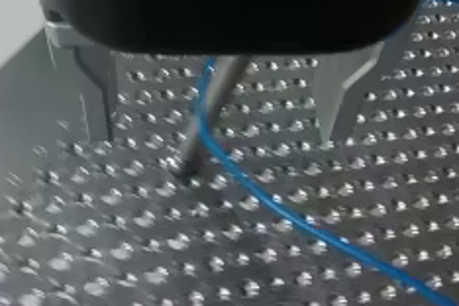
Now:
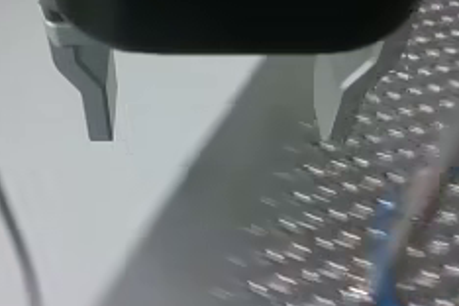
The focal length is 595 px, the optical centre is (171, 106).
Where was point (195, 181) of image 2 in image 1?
[40, 50]
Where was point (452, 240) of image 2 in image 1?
[270, 128]
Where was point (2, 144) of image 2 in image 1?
out of view
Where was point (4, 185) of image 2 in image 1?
out of view
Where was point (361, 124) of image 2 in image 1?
hidden
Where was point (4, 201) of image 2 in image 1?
out of view
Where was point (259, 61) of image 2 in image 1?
out of view
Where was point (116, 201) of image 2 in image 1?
out of view
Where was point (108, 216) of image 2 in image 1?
out of view
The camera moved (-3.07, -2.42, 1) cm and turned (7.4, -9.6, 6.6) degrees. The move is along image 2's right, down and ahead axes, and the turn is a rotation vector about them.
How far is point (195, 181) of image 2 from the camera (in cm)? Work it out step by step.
Match in image 1: (40, 50)
Lens distortion: small
Without the rotation = (40, 50) rotated by (-7.4, 9.6, -6.6) degrees = (141, 137)
Parallax in x = 141 - 195 = -54 px
Pixels from centre = 141 - 171 = -30 px
Depth = (focal length * move right - pixels from centre * move ahead) / parallax = (595 * (-3.07) - (-30) * 1) / (-54) = (-1826.65 - (-30)) / (-54) = -1796.65 / (-54) = 33.3 cm
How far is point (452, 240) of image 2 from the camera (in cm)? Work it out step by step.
Match in image 1: (270, 128)
Lens distortion: small
Without the rotation = (270, 128) rotated by (-7.4, 9.6, -6.6) degrees = (385, 190)
Parallax in x = 385 - 452 = -67 px
Pixels from centre = 385 - 171 = 214 px
Depth = (focal length * move right - pixels from centre * move ahead) / parallax = (595 * (-3.07) - 214 * 1) / (-67) = (-1826.65 - 214) / (-67) = -2040.65 / (-67) = 30.5 cm
